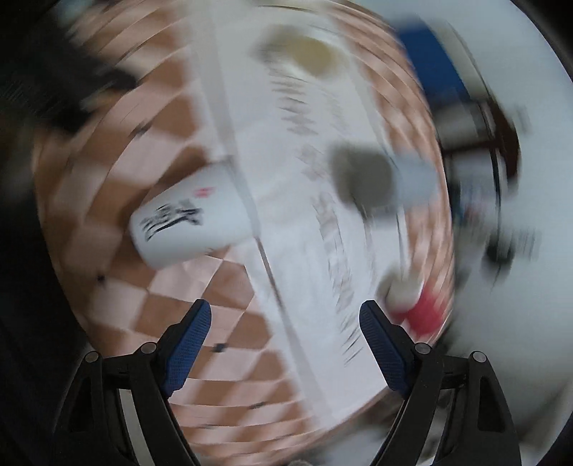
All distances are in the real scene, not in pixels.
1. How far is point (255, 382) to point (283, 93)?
About 370 mm
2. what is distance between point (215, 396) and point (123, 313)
About 161 mm
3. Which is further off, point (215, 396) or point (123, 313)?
Point (215, 396)
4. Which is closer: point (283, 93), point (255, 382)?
Point (283, 93)
